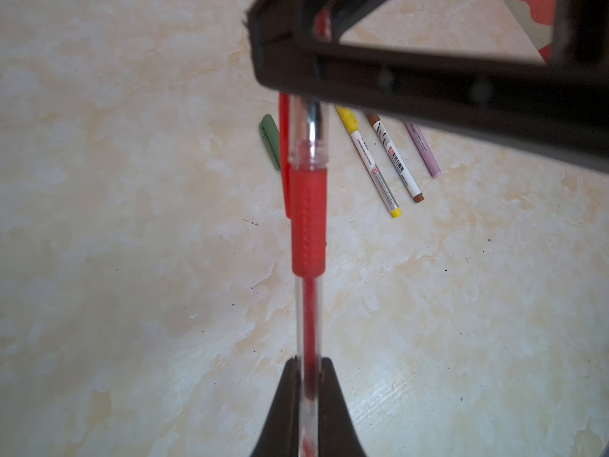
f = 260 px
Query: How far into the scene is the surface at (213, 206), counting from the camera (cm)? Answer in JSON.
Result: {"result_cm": 23.2}
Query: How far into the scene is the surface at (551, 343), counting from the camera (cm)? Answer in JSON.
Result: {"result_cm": 28.5}
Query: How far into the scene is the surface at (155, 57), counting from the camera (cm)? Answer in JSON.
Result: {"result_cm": 25.7}
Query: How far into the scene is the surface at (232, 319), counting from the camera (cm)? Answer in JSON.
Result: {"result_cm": 21.1}
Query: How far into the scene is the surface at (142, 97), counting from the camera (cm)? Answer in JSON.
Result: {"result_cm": 24.3}
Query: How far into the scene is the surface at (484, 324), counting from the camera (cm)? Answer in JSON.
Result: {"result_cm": 26.9}
